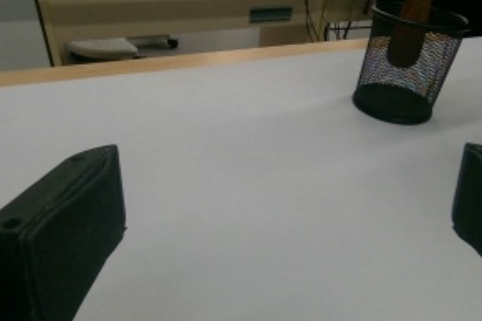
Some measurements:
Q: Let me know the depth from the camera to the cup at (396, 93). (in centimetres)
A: 34.6
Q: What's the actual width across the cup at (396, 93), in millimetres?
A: 76
